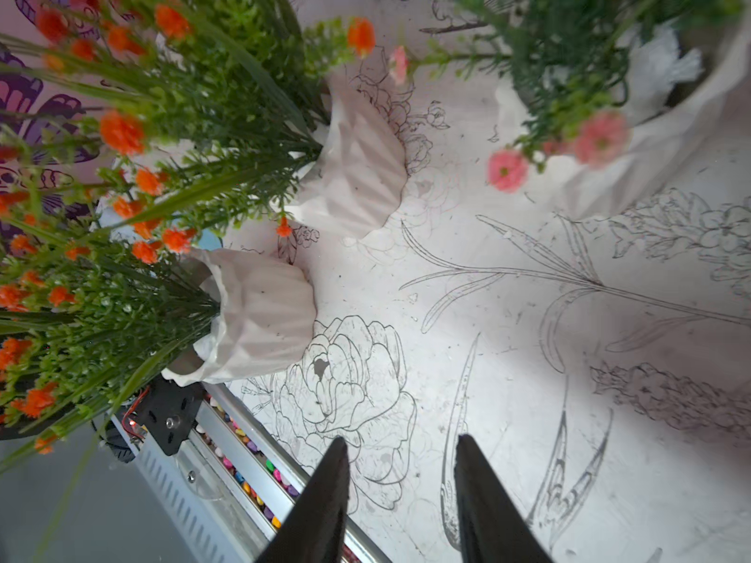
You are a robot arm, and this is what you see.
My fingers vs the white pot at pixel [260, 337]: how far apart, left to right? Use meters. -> 0.096 meters to the left
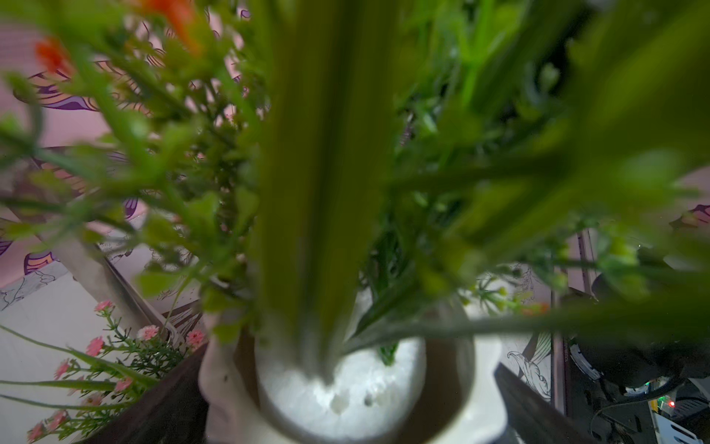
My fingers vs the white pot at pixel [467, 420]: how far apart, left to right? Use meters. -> 0.031 meters to the right
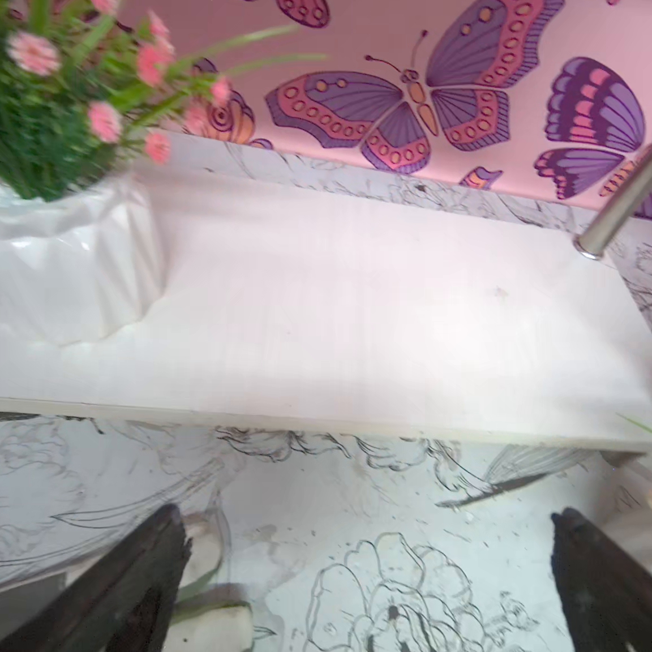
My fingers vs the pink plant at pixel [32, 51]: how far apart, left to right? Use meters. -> 0.095 meters to the left
